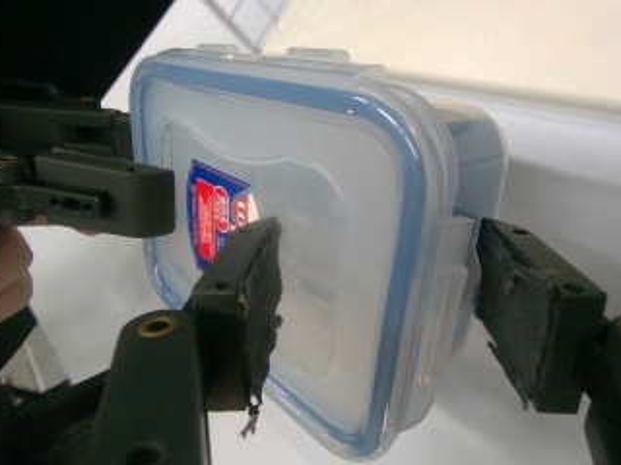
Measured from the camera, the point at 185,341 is 6.2 centimetres away.
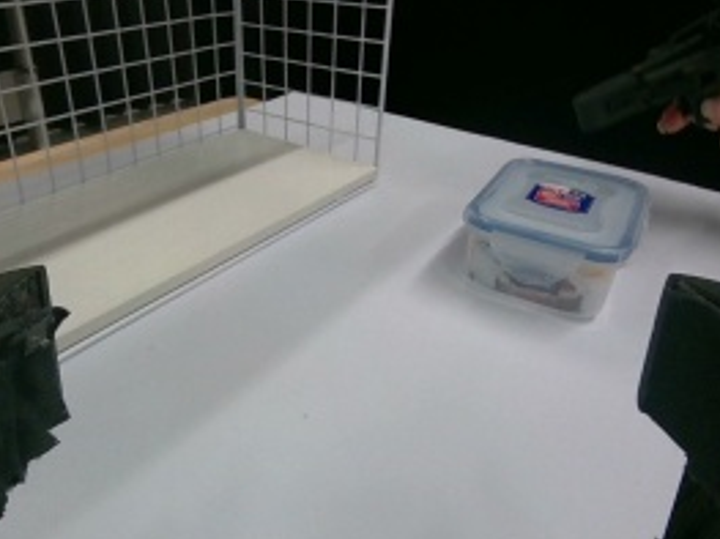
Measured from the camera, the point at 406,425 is 27.7 centimetres away.
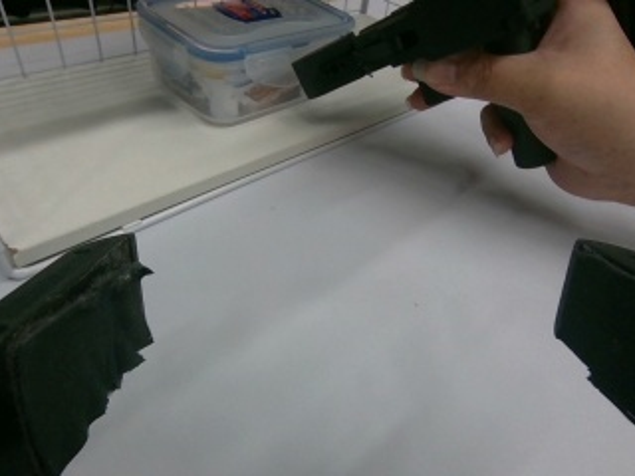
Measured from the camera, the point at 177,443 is 14.9 centimetres away.
